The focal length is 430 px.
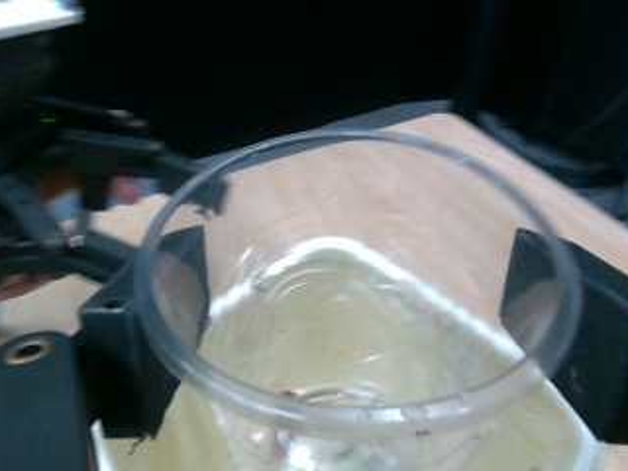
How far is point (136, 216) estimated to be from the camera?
48.5 cm

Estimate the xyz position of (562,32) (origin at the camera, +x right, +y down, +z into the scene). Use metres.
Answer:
(0.740, -0.606, 1.263)

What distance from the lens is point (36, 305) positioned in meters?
0.40

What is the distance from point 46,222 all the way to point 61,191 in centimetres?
6.9

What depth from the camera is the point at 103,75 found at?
101.8cm

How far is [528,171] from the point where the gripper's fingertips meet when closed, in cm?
49.0

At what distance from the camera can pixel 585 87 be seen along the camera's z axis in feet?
4.33

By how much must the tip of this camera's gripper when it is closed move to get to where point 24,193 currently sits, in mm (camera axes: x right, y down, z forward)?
(-128, -24, 62)

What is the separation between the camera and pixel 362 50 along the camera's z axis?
130.8 centimetres

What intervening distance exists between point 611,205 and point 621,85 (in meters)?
0.40

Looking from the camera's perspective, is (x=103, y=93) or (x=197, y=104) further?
(x=197, y=104)

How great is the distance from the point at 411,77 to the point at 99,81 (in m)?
0.97

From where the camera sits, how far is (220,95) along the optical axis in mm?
1188

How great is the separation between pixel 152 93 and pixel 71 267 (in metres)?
1.05

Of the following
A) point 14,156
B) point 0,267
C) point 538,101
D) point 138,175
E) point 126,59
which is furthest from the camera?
point 538,101

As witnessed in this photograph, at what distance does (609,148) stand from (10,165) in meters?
1.66

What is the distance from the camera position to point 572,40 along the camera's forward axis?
1.26m

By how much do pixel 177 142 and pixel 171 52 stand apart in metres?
0.25

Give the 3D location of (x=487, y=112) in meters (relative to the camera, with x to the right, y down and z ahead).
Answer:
(0.635, -0.449, 1.557)

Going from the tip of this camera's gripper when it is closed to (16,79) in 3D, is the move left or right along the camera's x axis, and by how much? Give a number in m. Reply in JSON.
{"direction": "left", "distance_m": 0.138}

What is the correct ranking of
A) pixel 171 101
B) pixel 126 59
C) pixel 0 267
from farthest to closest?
pixel 171 101 > pixel 126 59 > pixel 0 267

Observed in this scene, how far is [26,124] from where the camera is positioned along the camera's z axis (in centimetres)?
20.0

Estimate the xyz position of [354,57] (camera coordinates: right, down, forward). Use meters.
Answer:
(0.124, -0.547, 1.312)

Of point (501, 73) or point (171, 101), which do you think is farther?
point (501, 73)

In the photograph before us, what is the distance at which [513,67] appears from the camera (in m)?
1.42

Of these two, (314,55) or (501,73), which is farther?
(501,73)

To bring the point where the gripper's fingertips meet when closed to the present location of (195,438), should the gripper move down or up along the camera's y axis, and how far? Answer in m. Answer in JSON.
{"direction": "down", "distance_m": 0.137}
